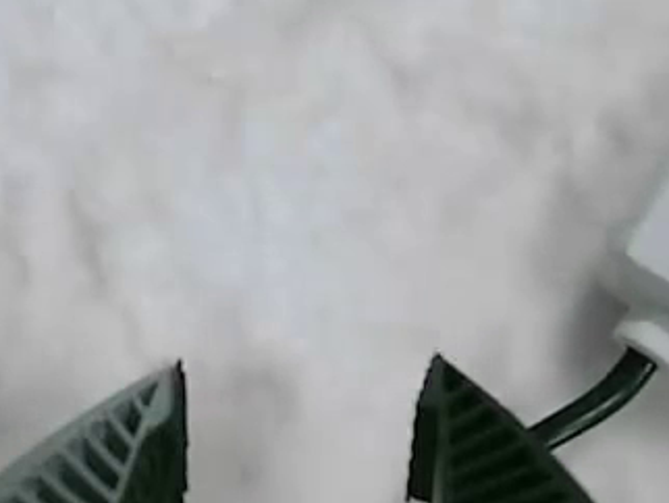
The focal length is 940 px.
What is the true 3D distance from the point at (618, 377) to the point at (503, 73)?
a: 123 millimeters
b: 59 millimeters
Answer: b
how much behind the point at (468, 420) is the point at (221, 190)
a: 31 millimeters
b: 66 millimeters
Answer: b
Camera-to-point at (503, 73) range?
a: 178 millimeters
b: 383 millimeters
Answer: a
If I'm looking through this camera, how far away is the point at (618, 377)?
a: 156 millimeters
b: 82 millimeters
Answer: a
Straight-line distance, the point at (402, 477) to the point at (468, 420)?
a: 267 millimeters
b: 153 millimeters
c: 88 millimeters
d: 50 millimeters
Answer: d
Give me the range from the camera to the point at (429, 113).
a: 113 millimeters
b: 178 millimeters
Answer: b
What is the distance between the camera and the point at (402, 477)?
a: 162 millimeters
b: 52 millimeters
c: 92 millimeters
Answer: a
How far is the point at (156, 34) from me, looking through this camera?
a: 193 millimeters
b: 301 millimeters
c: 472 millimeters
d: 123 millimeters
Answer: a
